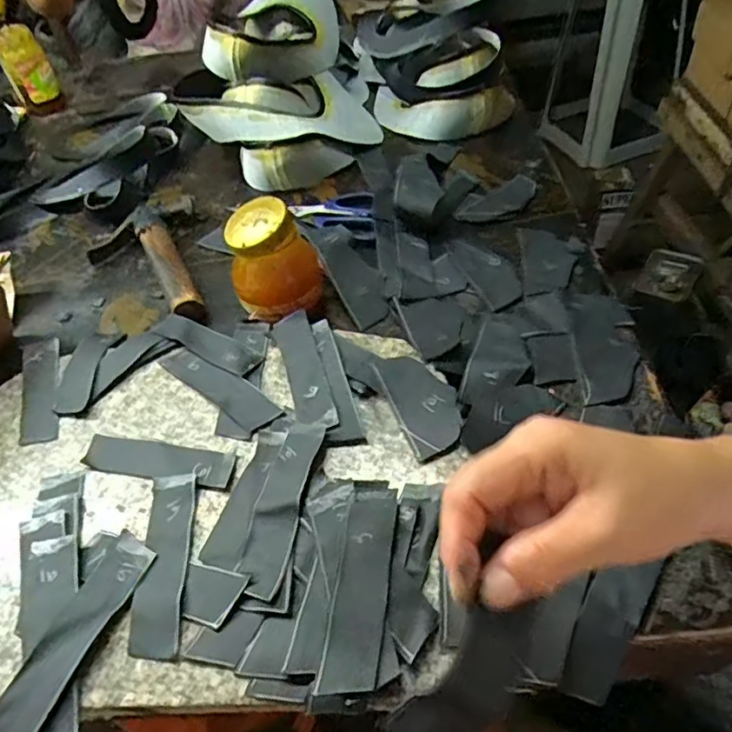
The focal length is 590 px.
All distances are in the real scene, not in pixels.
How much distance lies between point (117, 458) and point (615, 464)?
336 mm

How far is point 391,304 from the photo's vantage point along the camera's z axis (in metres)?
0.513

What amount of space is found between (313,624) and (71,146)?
780 mm

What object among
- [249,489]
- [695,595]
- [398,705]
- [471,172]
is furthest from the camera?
[471,172]

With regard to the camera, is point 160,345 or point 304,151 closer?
point 160,345

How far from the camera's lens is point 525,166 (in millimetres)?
646

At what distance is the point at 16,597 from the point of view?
35.7 centimetres

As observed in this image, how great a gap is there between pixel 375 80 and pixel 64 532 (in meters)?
0.718

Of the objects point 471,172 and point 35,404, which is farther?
point 471,172

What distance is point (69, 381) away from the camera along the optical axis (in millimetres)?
479

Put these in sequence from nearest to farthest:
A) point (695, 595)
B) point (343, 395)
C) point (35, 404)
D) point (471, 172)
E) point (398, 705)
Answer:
point (398, 705)
point (695, 595)
point (343, 395)
point (35, 404)
point (471, 172)

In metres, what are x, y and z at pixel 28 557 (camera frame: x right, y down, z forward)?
(-0.211, 0.120, 0.367)

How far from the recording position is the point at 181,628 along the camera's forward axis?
327 mm

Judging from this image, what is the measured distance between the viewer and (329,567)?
331 mm

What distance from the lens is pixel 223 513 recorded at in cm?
37.8

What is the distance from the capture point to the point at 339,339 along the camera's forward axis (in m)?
0.458

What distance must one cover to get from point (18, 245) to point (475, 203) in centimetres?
50.8

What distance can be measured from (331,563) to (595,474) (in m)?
0.169

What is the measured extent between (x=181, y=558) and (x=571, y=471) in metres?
0.245

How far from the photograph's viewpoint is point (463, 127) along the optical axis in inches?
27.80

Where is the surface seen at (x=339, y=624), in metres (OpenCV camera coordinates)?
(-0.014, 0.137, 0.309)

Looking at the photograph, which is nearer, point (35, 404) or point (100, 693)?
point (100, 693)

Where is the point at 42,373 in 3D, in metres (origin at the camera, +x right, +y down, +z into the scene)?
(-0.268, 0.006, 0.489)
